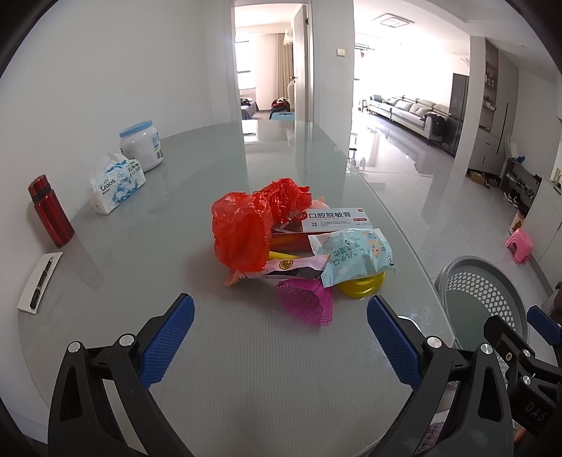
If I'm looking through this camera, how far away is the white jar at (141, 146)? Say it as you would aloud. Fifty-four centimetres
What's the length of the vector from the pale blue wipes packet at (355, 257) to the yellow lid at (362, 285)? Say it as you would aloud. Four centimetres
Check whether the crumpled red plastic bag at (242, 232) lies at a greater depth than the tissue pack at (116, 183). Nope
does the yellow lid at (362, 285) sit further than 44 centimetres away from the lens Nope
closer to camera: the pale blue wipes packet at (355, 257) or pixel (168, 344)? Pixel (168, 344)
